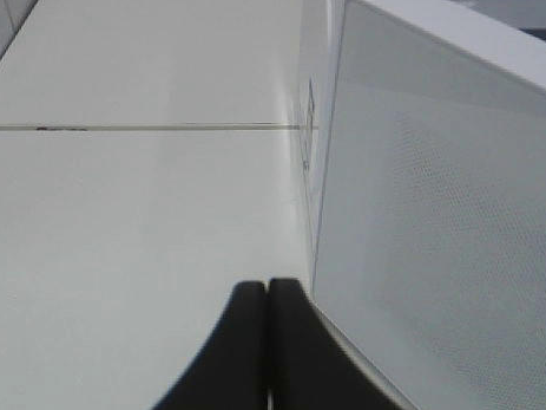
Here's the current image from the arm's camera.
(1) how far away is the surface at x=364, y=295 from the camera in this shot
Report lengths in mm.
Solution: 385
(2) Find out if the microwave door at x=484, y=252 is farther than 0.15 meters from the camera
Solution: Yes
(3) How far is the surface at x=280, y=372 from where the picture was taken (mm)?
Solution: 89
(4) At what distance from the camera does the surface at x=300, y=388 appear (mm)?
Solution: 80
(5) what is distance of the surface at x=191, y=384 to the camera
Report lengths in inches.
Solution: 3.2
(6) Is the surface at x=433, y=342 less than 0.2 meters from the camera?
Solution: No
